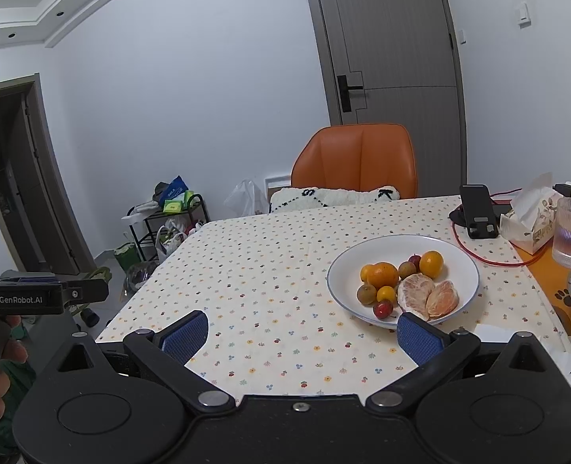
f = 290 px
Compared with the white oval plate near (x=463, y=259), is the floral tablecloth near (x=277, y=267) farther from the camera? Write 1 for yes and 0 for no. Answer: 1
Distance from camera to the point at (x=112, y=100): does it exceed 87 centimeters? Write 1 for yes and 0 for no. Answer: 1
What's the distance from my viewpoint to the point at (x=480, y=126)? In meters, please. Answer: about 1.344 meters
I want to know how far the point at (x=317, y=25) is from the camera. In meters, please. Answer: about 1.499 meters
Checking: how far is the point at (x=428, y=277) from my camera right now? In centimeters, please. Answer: about 37.4 centimeters
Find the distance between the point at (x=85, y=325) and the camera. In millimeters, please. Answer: about 1691 millimeters
